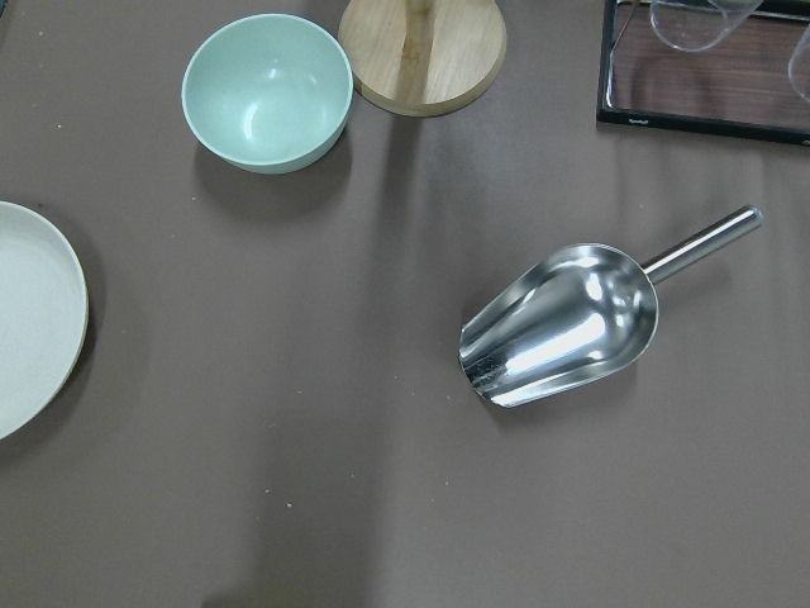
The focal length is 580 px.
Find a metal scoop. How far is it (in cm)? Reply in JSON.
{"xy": [577, 317], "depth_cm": 43.6}
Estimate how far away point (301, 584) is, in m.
0.421
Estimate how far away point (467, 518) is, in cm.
42.9
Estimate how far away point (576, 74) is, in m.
0.513
